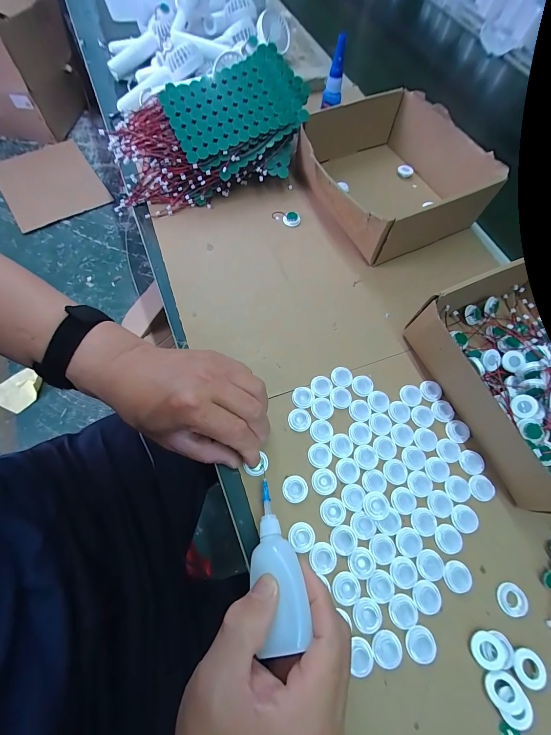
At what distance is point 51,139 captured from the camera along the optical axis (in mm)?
1526

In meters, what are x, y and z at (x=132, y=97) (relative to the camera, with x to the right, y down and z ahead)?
(-0.216, -0.406, 0.443)

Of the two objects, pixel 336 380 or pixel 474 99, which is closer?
pixel 336 380

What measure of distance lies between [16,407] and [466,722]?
4.195 ft

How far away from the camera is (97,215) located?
134.3 cm

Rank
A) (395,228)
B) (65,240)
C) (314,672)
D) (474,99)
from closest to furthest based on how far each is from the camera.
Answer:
1. (314,672)
2. (395,228)
3. (474,99)
4. (65,240)

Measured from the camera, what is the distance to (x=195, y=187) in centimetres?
38.7

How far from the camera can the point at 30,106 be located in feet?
4.41

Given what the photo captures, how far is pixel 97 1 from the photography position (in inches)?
22.18

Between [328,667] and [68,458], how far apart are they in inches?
14.92

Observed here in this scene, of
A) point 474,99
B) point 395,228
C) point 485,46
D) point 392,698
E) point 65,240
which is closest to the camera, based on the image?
point 392,698

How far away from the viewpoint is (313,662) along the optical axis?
0.17m

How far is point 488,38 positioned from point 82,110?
183.8cm

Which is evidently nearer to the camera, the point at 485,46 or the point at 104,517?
the point at 104,517

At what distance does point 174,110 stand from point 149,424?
37.1 cm

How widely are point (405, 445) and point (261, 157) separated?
0.39 m

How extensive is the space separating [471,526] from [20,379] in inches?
51.48

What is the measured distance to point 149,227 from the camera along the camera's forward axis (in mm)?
384

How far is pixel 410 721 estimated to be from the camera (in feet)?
0.70

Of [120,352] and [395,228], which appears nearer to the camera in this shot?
[120,352]

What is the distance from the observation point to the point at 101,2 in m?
0.56

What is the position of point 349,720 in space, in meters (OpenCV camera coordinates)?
(0.052, 0.251, 0.209)

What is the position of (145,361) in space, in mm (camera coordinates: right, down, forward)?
(-115, -5, 260)
